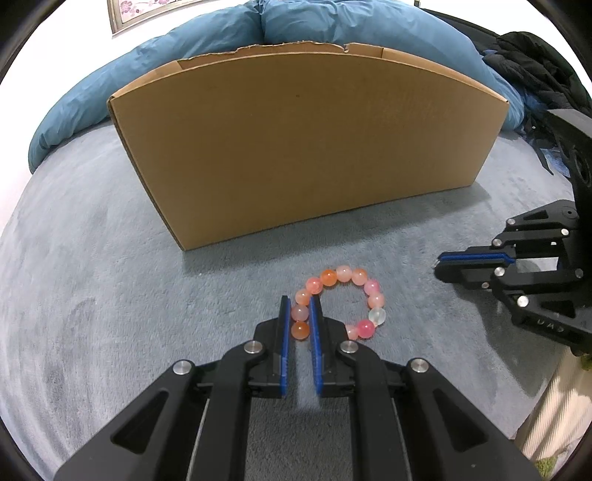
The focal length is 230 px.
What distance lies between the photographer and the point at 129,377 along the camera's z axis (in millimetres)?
91

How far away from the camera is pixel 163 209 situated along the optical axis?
0.110m

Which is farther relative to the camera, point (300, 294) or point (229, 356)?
point (300, 294)

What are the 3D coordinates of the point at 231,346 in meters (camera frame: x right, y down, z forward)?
(-0.033, 0.050, 0.108)

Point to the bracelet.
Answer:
(339,305)

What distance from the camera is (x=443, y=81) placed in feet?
0.273

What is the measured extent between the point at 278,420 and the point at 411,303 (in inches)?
3.82

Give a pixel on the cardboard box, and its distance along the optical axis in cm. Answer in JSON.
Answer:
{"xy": [307, 148], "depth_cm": 10.8}

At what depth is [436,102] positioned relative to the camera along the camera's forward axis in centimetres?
9.6

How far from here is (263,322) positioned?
0.310 ft

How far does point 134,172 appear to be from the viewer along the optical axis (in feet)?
0.690

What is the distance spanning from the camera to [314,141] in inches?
4.17

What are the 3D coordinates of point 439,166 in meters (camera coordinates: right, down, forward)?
(0.115, -0.067, 0.148)

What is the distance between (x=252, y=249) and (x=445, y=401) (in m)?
0.130

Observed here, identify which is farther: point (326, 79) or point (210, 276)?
point (210, 276)

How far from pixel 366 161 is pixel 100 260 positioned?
215 mm

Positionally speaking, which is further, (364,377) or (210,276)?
(210,276)

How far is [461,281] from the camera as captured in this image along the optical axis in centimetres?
11.5

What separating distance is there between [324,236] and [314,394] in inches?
3.81
